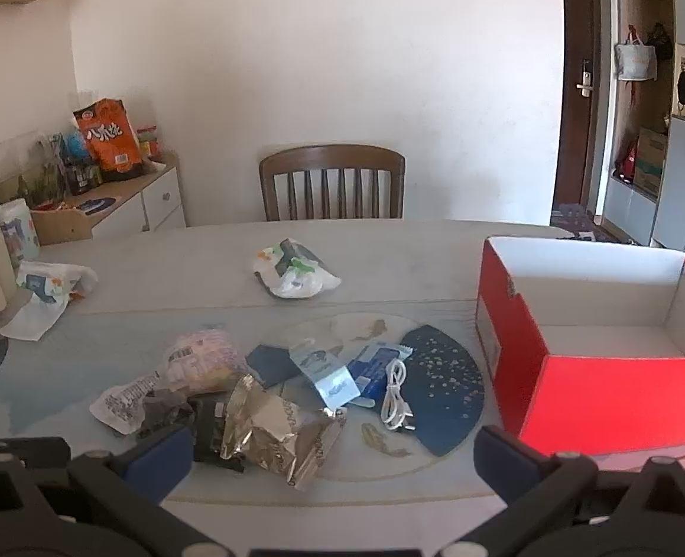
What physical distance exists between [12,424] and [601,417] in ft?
1.848

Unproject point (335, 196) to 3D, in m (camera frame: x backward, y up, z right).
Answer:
(-1.440, 0.273, -0.023)

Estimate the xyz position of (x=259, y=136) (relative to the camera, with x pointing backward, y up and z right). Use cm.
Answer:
(-135.6, 46.3, -26.5)

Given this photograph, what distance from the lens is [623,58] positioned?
2.292 meters

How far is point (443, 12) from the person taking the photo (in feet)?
3.818

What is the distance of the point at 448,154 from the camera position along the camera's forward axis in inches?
54.48

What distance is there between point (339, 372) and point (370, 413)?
0.180 ft

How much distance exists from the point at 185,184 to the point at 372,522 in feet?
4.481

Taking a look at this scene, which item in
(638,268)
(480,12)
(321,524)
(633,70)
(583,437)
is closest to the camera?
(321,524)

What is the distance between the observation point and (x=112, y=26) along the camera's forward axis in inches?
44.99

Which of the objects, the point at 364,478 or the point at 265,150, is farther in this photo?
the point at 265,150

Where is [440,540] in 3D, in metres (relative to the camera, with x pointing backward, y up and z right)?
(-0.259, -0.178, 0.069)

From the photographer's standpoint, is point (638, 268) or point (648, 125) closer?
point (638, 268)

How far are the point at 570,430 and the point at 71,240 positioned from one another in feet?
3.170

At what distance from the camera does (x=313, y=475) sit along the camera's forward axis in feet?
1.031

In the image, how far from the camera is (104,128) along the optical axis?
3.605 ft

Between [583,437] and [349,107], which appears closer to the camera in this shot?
[583,437]

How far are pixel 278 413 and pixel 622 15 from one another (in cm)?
340.3

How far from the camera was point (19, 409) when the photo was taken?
375 mm

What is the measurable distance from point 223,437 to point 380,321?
0.256 m

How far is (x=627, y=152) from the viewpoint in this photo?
8.248 feet

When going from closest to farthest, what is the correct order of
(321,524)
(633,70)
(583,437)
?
(321,524)
(583,437)
(633,70)

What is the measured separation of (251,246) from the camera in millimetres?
722
